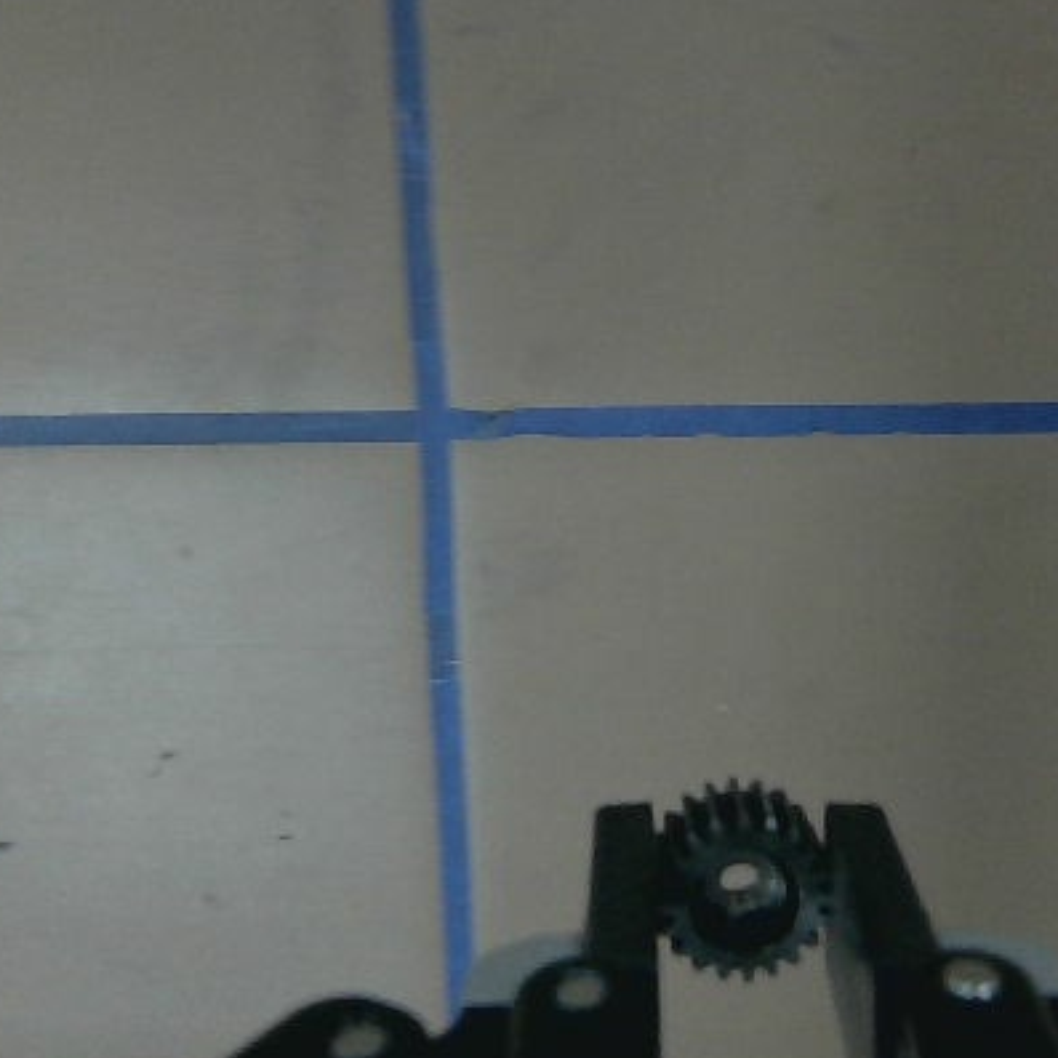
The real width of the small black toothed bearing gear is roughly 2 cm.
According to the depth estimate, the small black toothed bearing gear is 14 cm from the camera.
